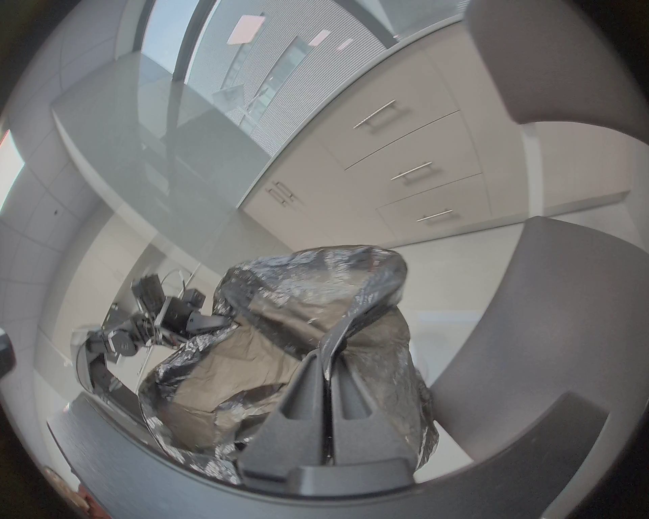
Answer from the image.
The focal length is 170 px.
point (478, 206) depth (from camera) - 517 millimetres.
estimated depth of point (223, 149) - 1043 millimetres.
depth at point (230, 120) - 1078 millimetres.
point (251, 211) distance to camera - 1104 millimetres.
depth at point (437, 366) - 491 millimetres.
point (223, 149) distance from point (257, 154) - 277 millimetres.
